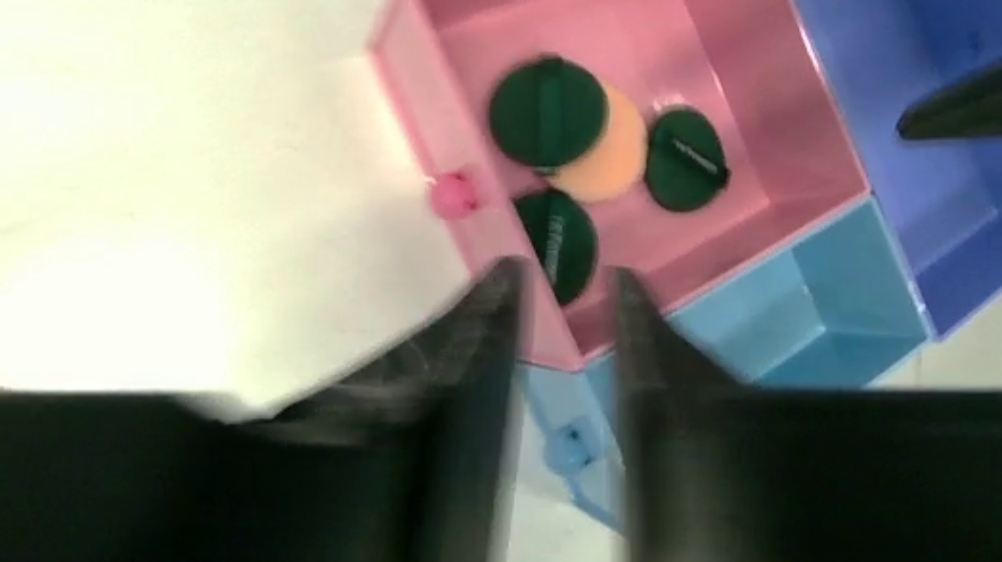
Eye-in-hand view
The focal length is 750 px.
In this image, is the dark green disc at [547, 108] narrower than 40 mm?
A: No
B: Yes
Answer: A
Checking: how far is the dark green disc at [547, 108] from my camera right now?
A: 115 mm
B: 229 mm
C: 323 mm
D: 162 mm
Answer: C
